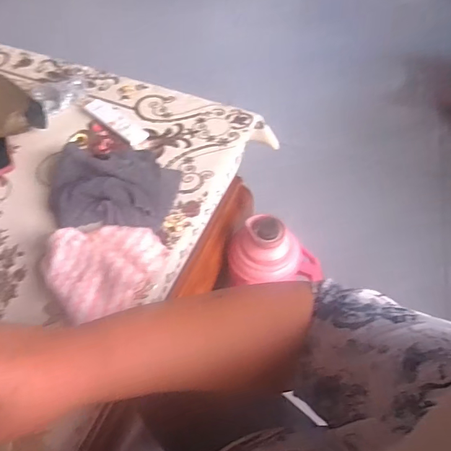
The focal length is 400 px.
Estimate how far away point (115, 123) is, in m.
0.720
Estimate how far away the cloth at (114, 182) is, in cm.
62.1
